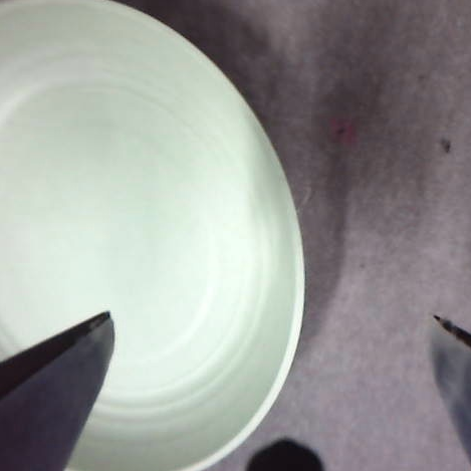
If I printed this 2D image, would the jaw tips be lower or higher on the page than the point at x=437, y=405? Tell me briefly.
In the 2D image, the jaw tips appear higher than the point at x=437, y=405.
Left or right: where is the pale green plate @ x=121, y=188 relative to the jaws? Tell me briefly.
To center on the pale green plate @ x=121, y=188, the arm must translate left.
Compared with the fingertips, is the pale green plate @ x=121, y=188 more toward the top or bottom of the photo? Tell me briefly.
The pale green plate @ x=121, y=188 is nearer the top of the photo than the fingertips.
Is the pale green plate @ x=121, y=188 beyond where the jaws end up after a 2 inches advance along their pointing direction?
yep
